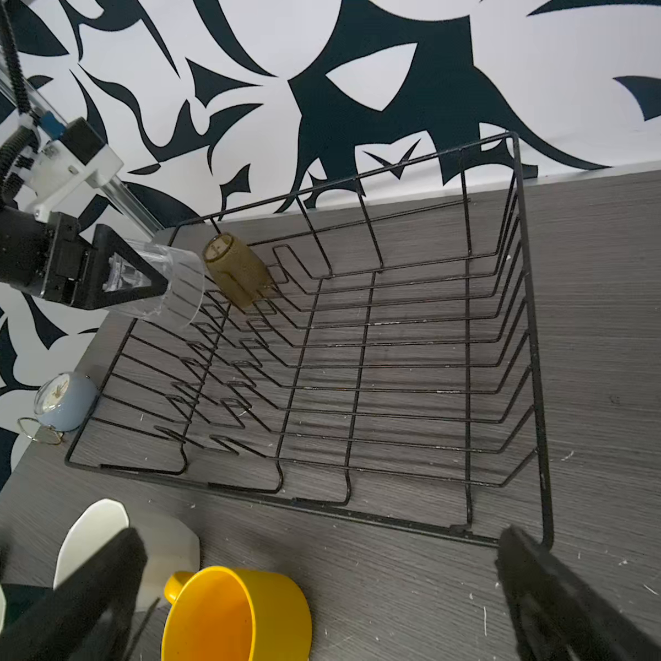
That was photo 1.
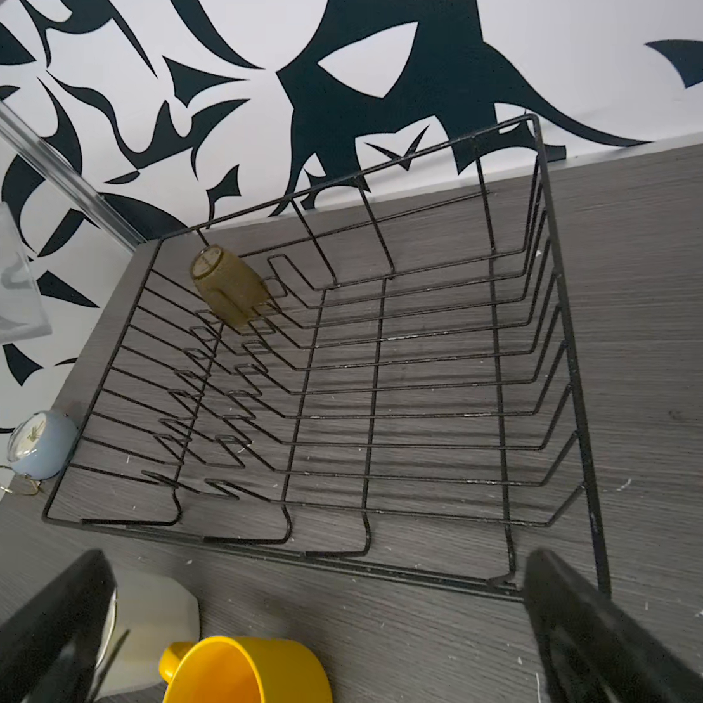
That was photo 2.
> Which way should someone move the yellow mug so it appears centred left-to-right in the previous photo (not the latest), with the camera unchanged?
Right.
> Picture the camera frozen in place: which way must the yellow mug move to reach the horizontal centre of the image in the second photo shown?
Right.
